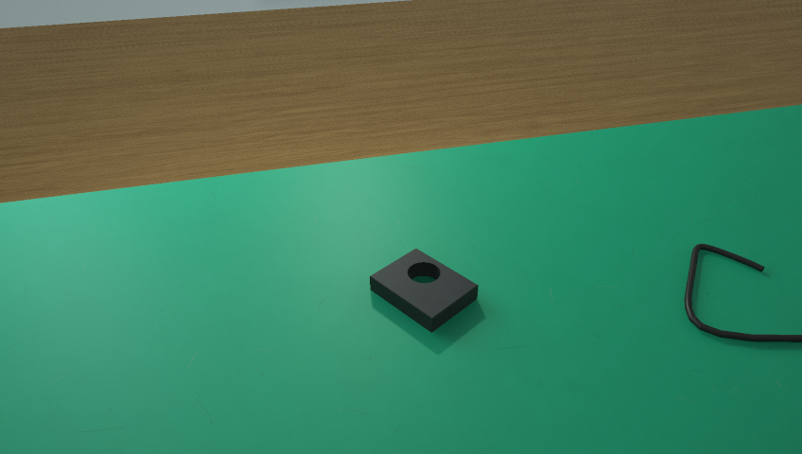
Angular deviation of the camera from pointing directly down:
55 degrees
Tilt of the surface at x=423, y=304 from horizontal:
1 degree
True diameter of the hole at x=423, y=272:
27 mm
